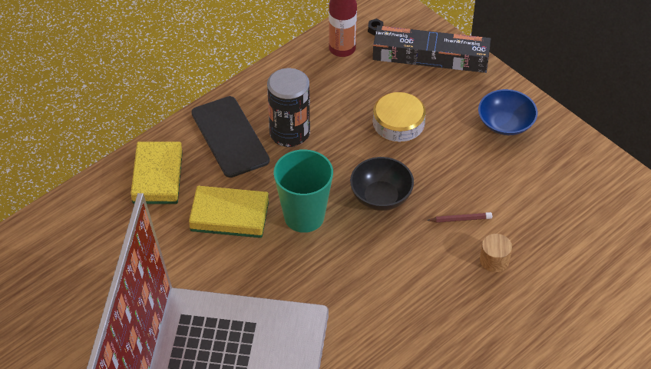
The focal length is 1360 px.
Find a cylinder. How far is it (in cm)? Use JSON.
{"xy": [495, 253], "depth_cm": 201.5}
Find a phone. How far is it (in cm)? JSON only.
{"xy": [230, 137], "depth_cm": 219.9}
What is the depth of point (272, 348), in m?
1.940
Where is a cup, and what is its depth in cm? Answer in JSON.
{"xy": [303, 180], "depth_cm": 209.1}
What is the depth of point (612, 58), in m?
2.509
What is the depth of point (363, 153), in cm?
218.9
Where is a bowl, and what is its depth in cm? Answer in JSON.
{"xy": [381, 183], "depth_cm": 214.4}
